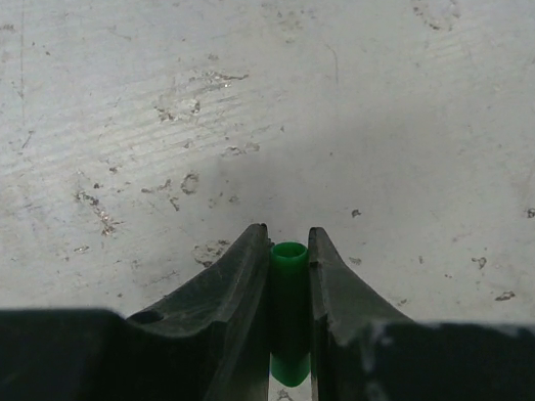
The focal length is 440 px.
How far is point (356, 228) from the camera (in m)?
0.208
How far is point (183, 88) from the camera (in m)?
0.190
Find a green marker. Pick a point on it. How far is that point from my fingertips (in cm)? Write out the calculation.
Where the fingertips would meet: at (289, 235), depth ≈ 14.9 cm
Green marker: at (290, 278), depth ≈ 11.8 cm
Ahead = object depth - fingertip depth = 11.8 - 14.9 = -3.1 cm
Right of the fingertips ≈ 0.1 cm
Down from the fingertips ≈ 0.8 cm
Distance = sqrt(ahead^2 + right^2 + down^2) = sqrt((-3.1)^2 + 0.1^2 + 0.8^2) = 3.2 cm
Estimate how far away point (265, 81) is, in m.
0.196
